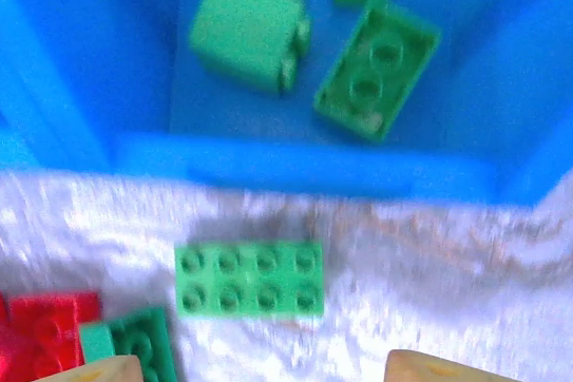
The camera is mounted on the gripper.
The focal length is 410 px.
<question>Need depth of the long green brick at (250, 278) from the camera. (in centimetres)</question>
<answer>17.5cm.</answer>
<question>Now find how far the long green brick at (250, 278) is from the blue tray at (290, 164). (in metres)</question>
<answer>0.059m.</answer>
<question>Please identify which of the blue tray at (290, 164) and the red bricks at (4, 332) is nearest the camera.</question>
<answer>The blue tray.</answer>
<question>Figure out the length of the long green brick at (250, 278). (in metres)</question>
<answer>0.063m.</answer>
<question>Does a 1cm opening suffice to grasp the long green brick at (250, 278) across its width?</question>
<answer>Nope.</answer>
